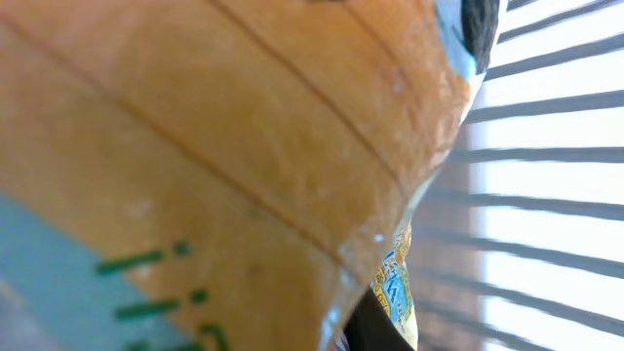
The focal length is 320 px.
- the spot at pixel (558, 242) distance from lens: 47.8 cm
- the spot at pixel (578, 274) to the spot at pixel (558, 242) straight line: 5.0 cm
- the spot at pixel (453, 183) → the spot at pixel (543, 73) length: 20.9 cm
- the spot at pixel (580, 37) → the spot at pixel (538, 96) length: 8.7 cm
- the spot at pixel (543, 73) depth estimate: 47.2 cm
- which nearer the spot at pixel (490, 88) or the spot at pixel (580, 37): The spot at pixel (580, 37)
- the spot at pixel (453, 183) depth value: 52.9 cm
